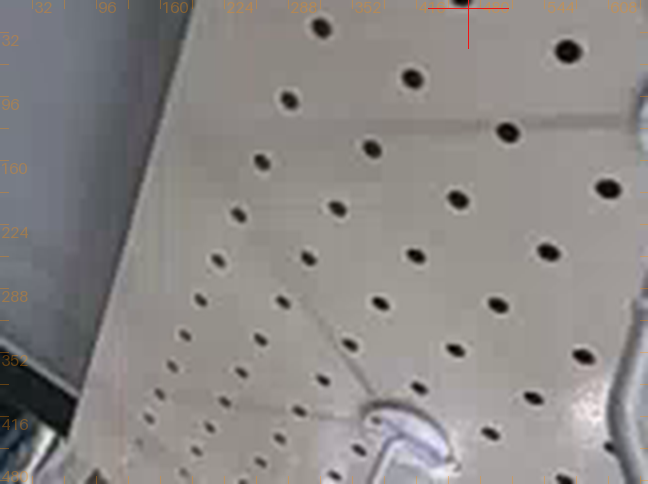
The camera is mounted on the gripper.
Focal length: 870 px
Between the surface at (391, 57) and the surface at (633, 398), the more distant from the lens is the surface at (391, 57).
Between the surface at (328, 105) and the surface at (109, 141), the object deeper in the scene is the surface at (109, 141).
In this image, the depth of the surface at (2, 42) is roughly 0.34 m.
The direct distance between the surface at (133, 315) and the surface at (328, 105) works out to 0.17 m.
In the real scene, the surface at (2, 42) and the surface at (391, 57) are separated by 0.19 m, point to point.
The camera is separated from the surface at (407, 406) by 0.34 m.
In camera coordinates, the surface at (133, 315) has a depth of 0.38 m.
